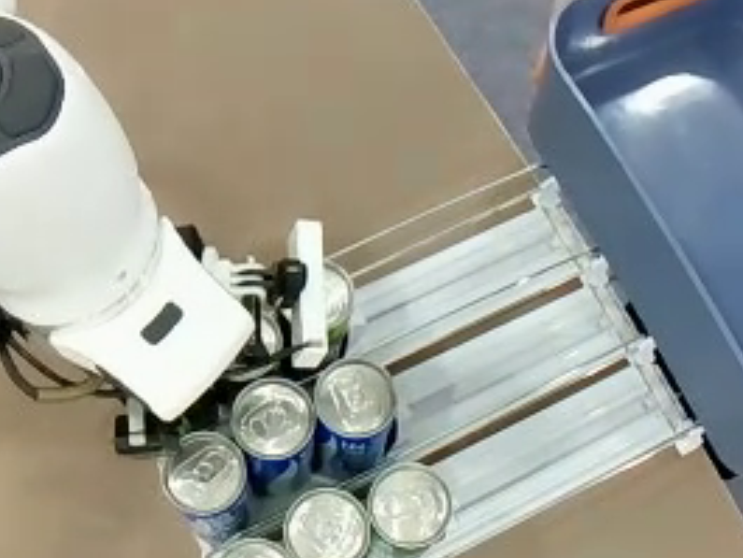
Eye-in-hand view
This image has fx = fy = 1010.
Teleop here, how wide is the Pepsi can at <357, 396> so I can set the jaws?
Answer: 4.6 cm
